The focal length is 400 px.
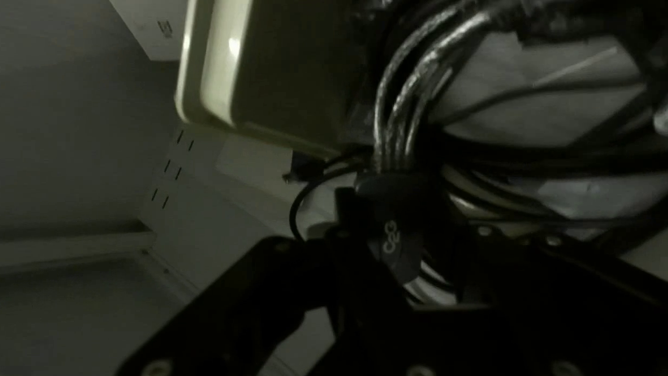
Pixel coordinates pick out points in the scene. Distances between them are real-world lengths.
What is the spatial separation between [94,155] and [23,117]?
8.2 cm

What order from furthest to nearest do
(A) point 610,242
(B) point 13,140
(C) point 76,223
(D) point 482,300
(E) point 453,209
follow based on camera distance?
(C) point 76,223, (B) point 13,140, (A) point 610,242, (E) point 453,209, (D) point 482,300

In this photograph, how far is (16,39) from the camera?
0.339 meters

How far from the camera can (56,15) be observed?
1.168 ft

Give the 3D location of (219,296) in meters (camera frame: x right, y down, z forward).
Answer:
(-0.027, 0.026, 0.094)

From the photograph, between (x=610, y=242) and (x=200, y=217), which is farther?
(x=200, y=217)

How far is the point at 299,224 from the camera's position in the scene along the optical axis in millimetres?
451

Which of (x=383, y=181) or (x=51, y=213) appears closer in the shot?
(x=383, y=181)

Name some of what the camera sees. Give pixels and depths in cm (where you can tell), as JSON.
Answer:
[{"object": "cable", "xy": [396, 149]}, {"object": "bin", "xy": [220, 65], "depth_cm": 15.8}, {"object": "black plug", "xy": [392, 243], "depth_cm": 15.0}]

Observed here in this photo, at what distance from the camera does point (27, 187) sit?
1.300ft

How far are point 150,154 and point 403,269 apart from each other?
0.447m

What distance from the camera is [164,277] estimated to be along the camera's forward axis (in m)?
0.492

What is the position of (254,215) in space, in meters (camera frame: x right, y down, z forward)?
(-0.096, 0.033, 0.475)

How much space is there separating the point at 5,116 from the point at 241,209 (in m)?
0.240

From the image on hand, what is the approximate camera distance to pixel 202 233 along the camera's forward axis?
50.0 centimetres

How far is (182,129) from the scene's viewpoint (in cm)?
52.7

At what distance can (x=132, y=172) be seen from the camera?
1.619 ft

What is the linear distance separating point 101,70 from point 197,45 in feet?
1.054
